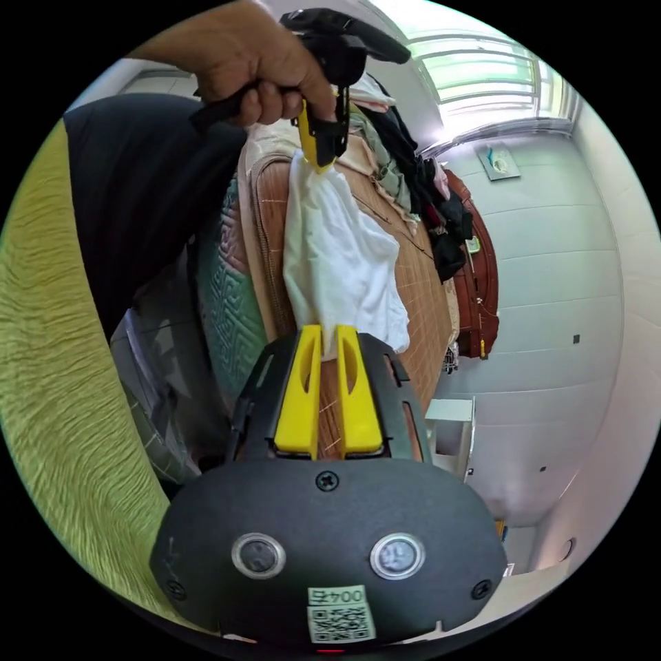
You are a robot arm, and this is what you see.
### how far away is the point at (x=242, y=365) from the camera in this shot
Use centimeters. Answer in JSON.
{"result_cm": 28.1}

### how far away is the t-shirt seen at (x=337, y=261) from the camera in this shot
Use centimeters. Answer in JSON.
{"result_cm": 28.8}

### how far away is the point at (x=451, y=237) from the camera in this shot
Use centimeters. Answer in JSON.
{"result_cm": 165.1}

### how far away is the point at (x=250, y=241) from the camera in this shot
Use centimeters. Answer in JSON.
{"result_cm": 22.5}

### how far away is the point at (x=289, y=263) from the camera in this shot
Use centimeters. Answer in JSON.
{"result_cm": 23.4}

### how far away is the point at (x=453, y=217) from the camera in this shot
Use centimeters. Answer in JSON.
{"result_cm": 147.2}

